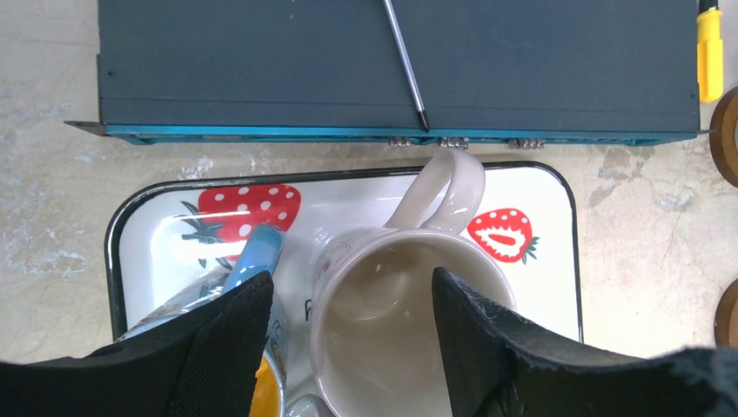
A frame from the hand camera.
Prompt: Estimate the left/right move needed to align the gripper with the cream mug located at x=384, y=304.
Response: Right by 0.015 m

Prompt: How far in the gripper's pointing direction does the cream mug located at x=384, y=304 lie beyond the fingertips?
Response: Approximately 0.055 m

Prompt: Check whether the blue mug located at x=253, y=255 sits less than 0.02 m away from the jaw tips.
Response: No

